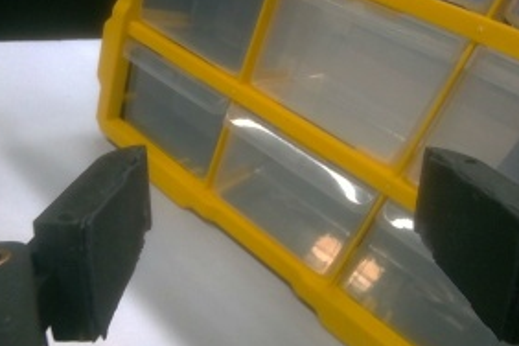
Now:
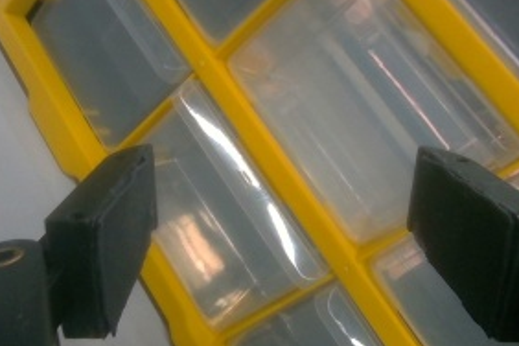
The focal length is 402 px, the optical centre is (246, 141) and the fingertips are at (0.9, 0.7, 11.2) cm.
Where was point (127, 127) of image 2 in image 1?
[209, 159]
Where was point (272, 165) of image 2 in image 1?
[313, 141]
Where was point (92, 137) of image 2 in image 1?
[190, 175]
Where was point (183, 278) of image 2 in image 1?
[291, 251]
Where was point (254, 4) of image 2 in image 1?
[251, 35]
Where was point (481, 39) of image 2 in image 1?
out of view
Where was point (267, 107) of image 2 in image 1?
[292, 100]
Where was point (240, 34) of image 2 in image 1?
[249, 59]
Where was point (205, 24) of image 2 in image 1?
[227, 65]
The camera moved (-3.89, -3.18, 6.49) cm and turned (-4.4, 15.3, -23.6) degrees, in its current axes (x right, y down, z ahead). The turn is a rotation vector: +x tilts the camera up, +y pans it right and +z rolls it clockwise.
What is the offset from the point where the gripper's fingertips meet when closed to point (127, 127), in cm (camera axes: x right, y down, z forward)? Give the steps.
Match in image 1: (209, 159)
Lens distortion: small
With the camera's turn undone = (209, 159) rotated by (4.4, -15.3, 23.6) degrees = (100, 89)
Shift in y = 89 − 127 = -38 px
Pixels from centre = 89 − 141 = -52 px
Depth = (focal length × move down − pixels from centre × move ahead) / shift = (402 × (-3.18) − (-52) × 6.49) / (-38) = (-1278.36 − (-337.48)) / (-38) = -940.88 / (-38) = 24.8 cm
Right of the camera = (x − centre x) × depth / focal length = (127 − 246) × 24.8 / 402 = -7.3 cm
Down from the camera = (y − centre y) × depth / focal length = (127 − 141) × 24.8 / 402 = -0.9 cm
Offset = (right, down, depth) − fingertips = (-7.3, -0.9, 24.8) − (0.9, 0.7, 11.2) = (-8.2, -1.6, 13.6) cm
Is that point where the fingertips would close? no
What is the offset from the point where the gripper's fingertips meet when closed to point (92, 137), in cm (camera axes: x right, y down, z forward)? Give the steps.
Match in image 1: (190, 175)
Lens distortion: small
With the camera's turn undone = (190, 175) rotated by (4.4, -15.3, 23.6) degrees = (73, 96)
Shift in y = 96 − 137 = -41 px
Pixels from centre = 96 − 141 = -45 px
Depth = (focal length × move down − pixels from centre × move ahead) / shift = (402 × (-3.18) − (-45) × 6.49) / (-41) = (-1278.36 − (-292.05)) / (-41) = -986.31 / (-41) = 24.1 cm
Right of the camera = (x − centre x) × depth / focal length = (92 − 246) × 24.1 / 402 = -9.2 cm
Down from the camera = (y − centre y) × depth / focal length = (137 − 141) × 24.1 / 402 = -0.2 cm
Offset = (right, down, depth) − fingertips = (-9.2, -0.2, 24.1) − (0.9, 0.7, 11.2) = (-10.1, -0.9, 12.9) cm
Is that point where the fingertips would close? no
